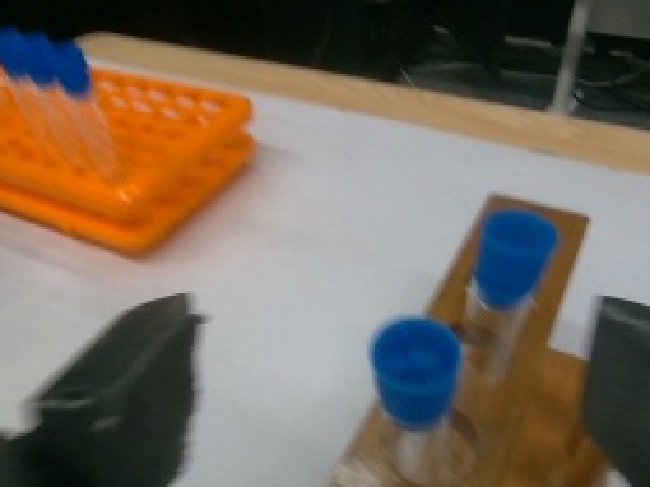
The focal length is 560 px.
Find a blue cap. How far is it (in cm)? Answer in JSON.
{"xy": [414, 345], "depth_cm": 10.2}
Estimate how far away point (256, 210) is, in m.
0.35
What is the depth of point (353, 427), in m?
0.23
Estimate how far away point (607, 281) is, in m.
0.28
